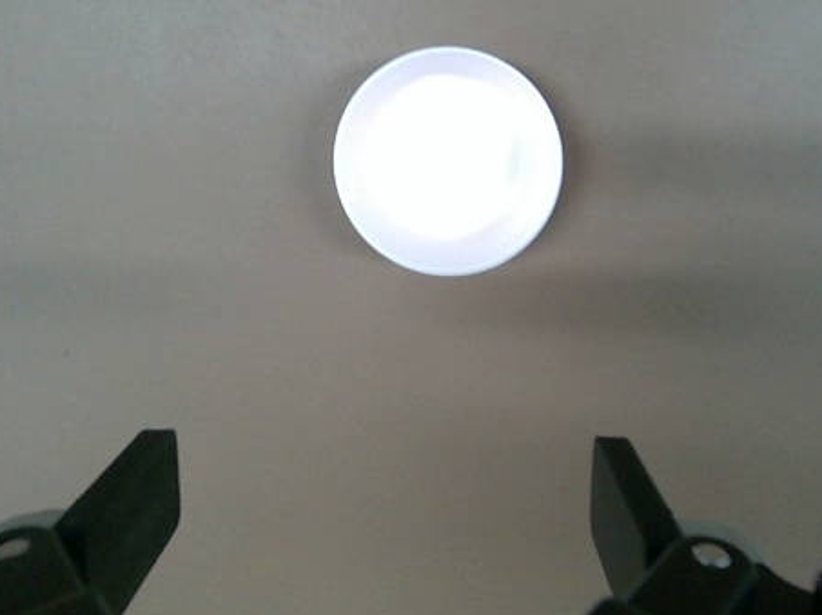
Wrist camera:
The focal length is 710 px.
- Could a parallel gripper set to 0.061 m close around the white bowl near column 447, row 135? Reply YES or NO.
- NO
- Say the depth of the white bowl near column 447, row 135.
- The white bowl near column 447, row 135 sits about 40.7 cm away.
